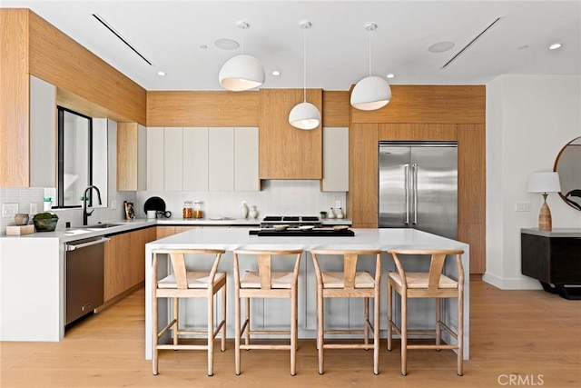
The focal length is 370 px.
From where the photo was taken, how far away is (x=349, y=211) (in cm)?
543

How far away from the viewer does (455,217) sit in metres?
5.09

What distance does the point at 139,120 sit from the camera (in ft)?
17.1

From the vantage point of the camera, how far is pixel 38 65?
3.09 meters

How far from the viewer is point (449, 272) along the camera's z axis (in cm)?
297

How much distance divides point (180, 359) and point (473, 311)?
2920mm

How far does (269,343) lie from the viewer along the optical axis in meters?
3.04

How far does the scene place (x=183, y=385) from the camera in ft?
7.83

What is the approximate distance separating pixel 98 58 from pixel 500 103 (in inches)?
192

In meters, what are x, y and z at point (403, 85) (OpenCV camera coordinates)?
(1.56, -1.49, 5.14)

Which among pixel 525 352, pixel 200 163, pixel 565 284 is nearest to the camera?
pixel 525 352

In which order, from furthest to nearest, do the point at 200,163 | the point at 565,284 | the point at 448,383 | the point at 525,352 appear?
the point at 200,163
the point at 565,284
the point at 525,352
the point at 448,383

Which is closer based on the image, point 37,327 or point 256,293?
point 256,293

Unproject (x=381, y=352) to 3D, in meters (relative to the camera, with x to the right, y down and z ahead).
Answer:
(0.71, 1.23, 2.90)

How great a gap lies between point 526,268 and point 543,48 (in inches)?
102

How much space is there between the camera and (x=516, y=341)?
308 cm

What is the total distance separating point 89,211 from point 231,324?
102 inches

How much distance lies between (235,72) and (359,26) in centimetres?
133

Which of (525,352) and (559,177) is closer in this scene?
(525,352)

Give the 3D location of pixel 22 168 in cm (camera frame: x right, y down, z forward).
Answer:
(-216, -20, 300)

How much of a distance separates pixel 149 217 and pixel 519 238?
5109 millimetres

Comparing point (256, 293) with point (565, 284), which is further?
point (565, 284)

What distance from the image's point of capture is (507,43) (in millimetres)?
3725
